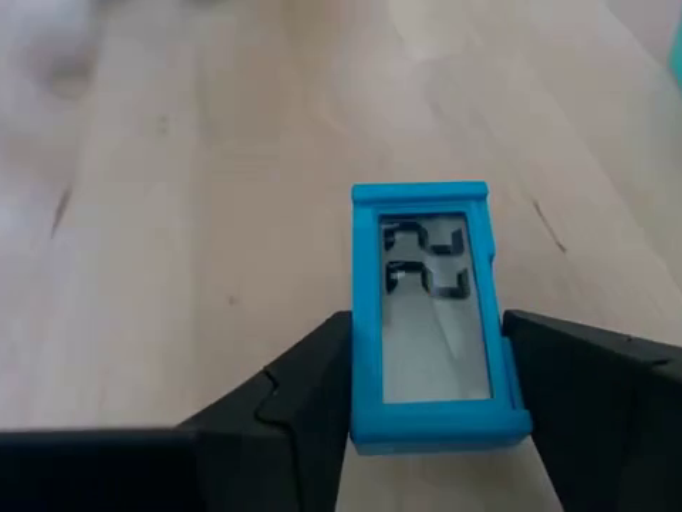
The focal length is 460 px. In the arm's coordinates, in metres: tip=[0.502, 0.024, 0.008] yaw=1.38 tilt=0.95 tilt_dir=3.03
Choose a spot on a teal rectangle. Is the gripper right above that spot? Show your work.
Teal rectangle: pixel (422, 309)
Going straight down, the gripper lands at: (436, 333)
Offset right in the image: about -0.003 m
Offset up in the image: about 0.003 m
Image right, in the arm's axes = (cos(yaw), sin(yaw)) = (cos(1.38), sin(1.38)) = (0.190, 0.982)
Image up, in the arm's axes = (-sin(yaw), cos(yaw)) = (-0.982, 0.190)
Move = offset right * image right + offset up * image up = -0.003 * (0.190, 0.982) + 0.003 * (-0.982, 0.190) = (-0.004, -0.002) m
Goal = tip + move = (0.502, 0.024) + (-0.004, -0.002) = (0.498, 0.022) m
Distance to move = sqrt((-0.004)^2 + (-0.002)^2) = 0.004 m
Lined up (within 0.02 m)? 0.004 < 0.02, so yes
